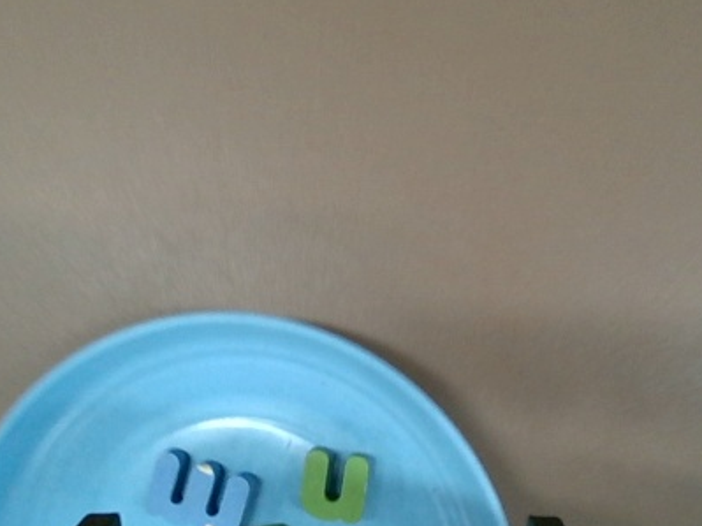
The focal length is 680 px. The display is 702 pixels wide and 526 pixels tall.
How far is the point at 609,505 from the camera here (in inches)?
9.34

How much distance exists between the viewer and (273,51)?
262 mm

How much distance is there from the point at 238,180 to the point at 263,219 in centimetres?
1.8

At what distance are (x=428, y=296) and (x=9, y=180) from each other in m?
0.168

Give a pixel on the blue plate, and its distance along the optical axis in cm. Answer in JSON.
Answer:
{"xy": [44, 447], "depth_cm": 24.3}

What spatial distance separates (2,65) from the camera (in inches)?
10.72

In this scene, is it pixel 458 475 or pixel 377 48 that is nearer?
pixel 458 475

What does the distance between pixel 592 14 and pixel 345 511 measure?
0.199m

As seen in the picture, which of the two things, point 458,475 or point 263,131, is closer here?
point 458,475

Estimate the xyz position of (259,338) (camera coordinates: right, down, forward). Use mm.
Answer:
(-32, 26, 236)

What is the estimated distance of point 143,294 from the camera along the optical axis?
0.260 meters

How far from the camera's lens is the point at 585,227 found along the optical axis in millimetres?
245

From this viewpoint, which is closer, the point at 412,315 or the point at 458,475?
the point at 458,475

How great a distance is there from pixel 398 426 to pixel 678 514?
10.6cm

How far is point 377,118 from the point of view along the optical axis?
256 mm

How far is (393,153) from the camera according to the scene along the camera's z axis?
0.834 ft

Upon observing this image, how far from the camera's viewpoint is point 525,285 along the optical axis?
246 mm

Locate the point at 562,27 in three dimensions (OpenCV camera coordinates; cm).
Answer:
(7.7, -8.6, 25.2)
